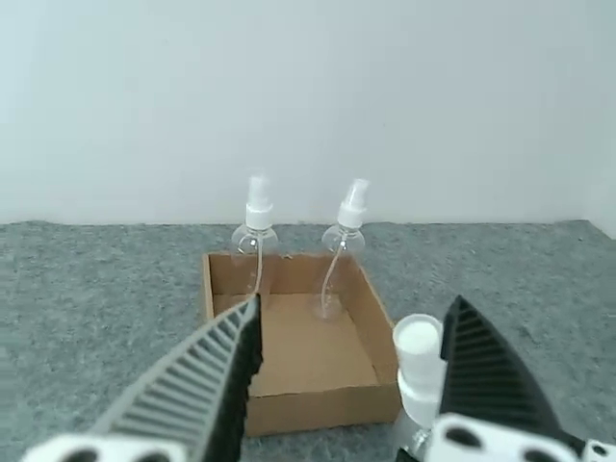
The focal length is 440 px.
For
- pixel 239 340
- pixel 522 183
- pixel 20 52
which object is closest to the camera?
pixel 239 340

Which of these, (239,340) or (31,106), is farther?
(31,106)

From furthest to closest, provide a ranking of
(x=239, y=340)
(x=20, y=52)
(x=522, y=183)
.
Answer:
(x=522, y=183) > (x=20, y=52) > (x=239, y=340)

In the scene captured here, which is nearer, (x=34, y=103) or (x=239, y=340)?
(x=239, y=340)

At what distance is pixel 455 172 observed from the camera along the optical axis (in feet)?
2.237

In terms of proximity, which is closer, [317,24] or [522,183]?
[317,24]

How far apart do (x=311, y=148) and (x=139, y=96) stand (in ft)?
0.755

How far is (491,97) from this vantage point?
60.4 cm

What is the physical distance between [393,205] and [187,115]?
0.340 metres

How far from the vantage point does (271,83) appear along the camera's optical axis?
55.0 centimetres

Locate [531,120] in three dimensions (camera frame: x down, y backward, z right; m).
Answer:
(-0.156, -0.640, 0.336)

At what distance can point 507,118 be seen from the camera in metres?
0.633

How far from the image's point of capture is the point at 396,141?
629 mm

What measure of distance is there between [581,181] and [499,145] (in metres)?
0.196

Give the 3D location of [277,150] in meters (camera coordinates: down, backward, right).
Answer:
(-0.108, -0.606, -0.032)

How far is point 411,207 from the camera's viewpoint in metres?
0.706

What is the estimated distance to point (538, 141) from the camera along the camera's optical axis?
668 millimetres

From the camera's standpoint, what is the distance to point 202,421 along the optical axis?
0.078 metres

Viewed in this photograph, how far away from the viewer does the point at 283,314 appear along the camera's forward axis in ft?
1.610

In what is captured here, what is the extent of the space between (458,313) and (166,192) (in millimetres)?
538

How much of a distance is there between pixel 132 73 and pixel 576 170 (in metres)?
0.685

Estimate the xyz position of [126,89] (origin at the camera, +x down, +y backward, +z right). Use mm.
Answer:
(-163, -516, -204)

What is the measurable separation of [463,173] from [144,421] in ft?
2.224
